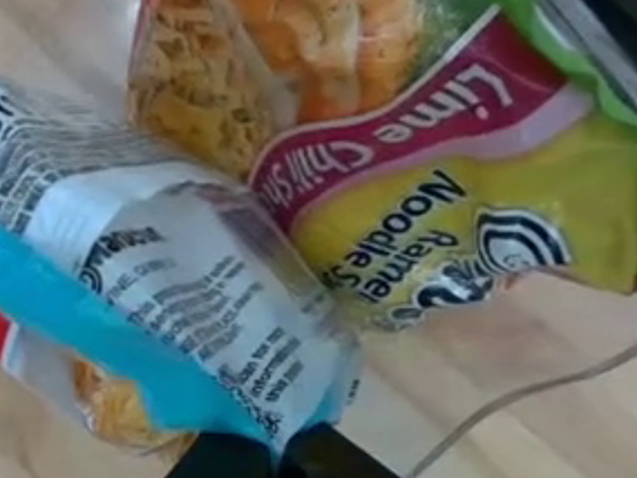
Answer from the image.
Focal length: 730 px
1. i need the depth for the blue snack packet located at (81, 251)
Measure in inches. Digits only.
3.5
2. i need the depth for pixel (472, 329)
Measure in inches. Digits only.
10.1
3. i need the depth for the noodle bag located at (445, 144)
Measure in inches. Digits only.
5.6
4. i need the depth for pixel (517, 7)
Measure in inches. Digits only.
4.7
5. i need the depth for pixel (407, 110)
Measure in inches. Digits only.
5.3
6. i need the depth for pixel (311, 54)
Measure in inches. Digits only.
5.1
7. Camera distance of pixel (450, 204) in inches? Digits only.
6.1
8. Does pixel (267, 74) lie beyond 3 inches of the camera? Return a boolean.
true
